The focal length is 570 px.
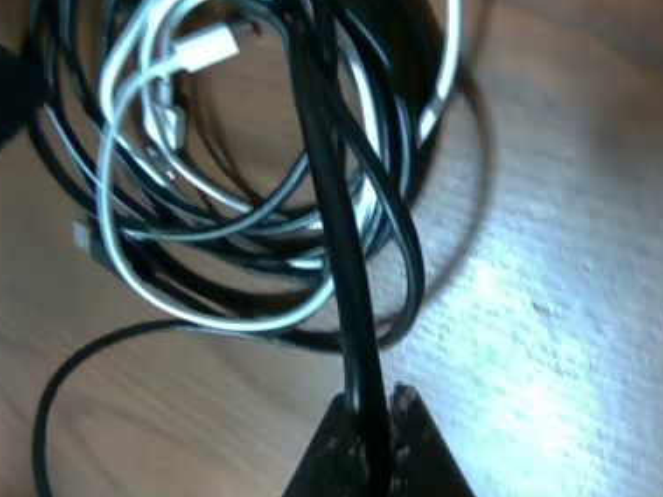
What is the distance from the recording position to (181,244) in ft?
0.71

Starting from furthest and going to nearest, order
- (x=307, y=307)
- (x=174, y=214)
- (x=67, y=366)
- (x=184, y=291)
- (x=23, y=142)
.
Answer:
(x=67, y=366)
(x=23, y=142)
(x=184, y=291)
(x=174, y=214)
(x=307, y=307)

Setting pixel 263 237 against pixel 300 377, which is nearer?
pixel 263 237

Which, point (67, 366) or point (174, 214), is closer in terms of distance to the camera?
point (174, 214)

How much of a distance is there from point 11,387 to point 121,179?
0.20m

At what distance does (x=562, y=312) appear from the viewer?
14.8 centimetres

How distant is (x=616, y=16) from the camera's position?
0.12 metres

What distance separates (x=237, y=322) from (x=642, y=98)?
145mm

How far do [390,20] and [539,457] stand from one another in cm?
13.2

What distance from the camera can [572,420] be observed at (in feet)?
0.52

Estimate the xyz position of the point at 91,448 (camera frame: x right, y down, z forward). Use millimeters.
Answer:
(-129, 108, 313)

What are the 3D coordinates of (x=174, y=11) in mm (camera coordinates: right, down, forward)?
(-45, -69, 165)

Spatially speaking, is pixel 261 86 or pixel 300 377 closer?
pixel 261 86

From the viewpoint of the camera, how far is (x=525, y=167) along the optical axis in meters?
0.14

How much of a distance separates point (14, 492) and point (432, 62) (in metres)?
0.40

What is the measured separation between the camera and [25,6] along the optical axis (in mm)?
221

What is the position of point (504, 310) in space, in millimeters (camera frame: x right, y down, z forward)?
(49, 17, 158)

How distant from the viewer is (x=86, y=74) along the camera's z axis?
211 millimetres

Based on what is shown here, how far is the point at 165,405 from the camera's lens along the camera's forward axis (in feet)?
0.86

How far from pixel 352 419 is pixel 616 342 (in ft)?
0.31

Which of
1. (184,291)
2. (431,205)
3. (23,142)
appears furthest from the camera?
(23,142)

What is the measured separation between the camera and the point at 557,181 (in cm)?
13.8

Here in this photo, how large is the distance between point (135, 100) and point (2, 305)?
0.18 m
